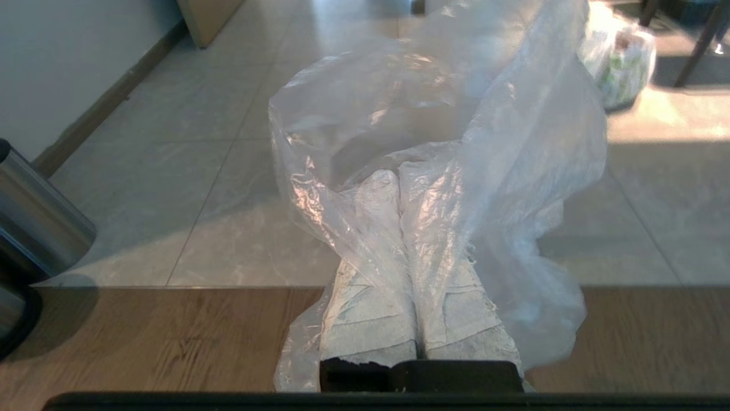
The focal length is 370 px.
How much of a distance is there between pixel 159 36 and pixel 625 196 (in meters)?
2.175

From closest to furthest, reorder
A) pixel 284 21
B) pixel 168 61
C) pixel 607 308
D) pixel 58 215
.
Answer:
1. pixel 607 308
2. pixel 58 215
3. pixel 168 61
4. pixel 284 21

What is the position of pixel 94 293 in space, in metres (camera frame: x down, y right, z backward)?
(0.214, -0.679, -0.920)

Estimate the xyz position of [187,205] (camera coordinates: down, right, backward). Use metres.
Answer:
(-0.007, -0.538, -1.116)

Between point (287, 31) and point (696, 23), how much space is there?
2030 mm

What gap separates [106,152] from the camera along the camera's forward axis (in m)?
1.339

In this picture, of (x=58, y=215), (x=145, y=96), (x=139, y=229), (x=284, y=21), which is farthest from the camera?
(x=284, y=21)

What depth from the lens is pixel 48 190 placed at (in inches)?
36.09

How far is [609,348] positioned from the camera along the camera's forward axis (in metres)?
0.769

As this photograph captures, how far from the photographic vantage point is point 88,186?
121.3 cm

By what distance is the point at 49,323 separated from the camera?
86.9 cm

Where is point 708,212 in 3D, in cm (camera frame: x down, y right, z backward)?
(1.2, 94.8, -100.9)

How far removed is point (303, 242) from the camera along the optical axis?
0.991 meters

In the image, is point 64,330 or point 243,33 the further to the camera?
point 243,33

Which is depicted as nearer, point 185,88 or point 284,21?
point 185,88

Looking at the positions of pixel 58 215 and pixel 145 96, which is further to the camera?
pixel 145 96

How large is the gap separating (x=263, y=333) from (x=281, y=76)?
1.227 metres

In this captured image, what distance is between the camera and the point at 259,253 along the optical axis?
3.189ft

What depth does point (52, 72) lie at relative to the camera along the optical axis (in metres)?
1.282

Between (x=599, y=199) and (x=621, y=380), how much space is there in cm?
52.0

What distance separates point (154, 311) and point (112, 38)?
1328 millimetres

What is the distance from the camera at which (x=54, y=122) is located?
4.230 feet

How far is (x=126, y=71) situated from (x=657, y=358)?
211.6cm
